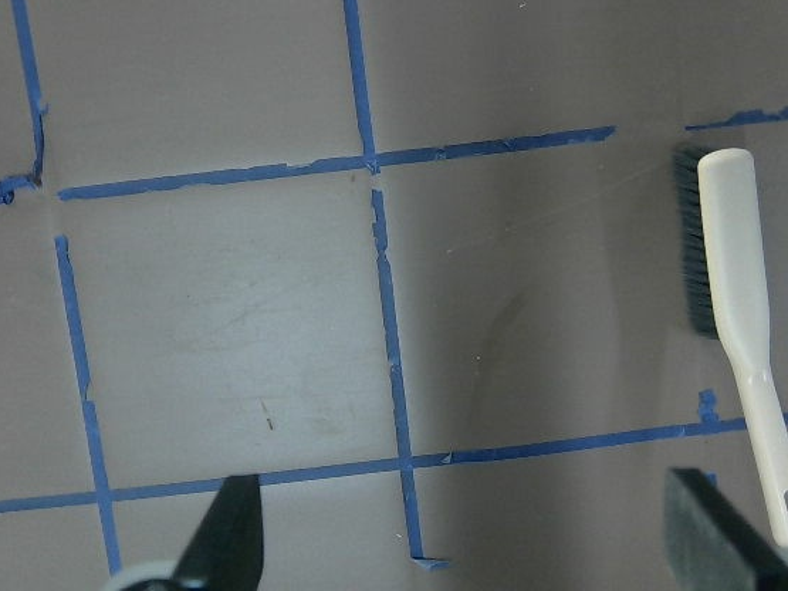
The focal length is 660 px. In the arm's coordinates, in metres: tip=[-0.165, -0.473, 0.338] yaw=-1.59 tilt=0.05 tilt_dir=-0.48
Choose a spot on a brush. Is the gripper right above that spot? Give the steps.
Brush: pixel (717, 179)
Where the gripper would land: (417, 295)
Gap right in the picture ≈ 0.200 m
Gap up in the picture ≈ 0.083 m
Picture right, in the arm's axes = (cos(yaw), sin(yaw)) = (cos(-1.59), sin(-1.59)) = (-0.019, -1.000)
Picture up, in the arm's axes = (-sin(yaw), cos(yaw)) = (1.000, -0.019)
Move = gap right × picture right + gap up × picture up = 0.200 × (-0.019, -1.000) + 0.083 × (1.000, -0.019) = (0.079, -0.202) m
Goal = tip + move = (-0.165, -0.473) + (0.079, -0.202) = (-0.086, -0.675) m
Length of the move = √(0.079² + (-0.202)²) = 0.217 m
Lined up (within 0.02 m)? 0.217 ≥ 0.02, so no
